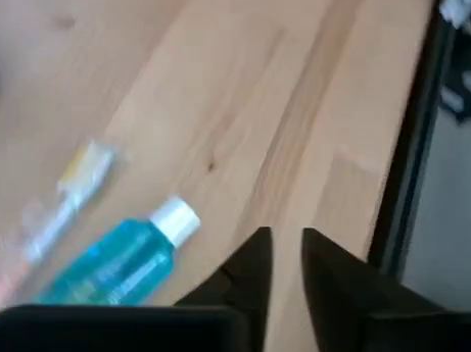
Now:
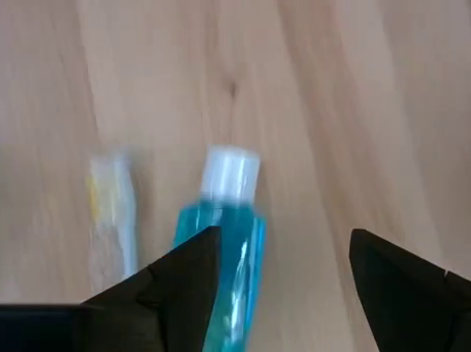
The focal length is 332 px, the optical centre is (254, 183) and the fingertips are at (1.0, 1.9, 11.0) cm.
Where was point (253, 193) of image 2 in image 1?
[180, 243]
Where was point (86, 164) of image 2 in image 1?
[85, 140]
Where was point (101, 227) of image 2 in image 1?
[61, 184]
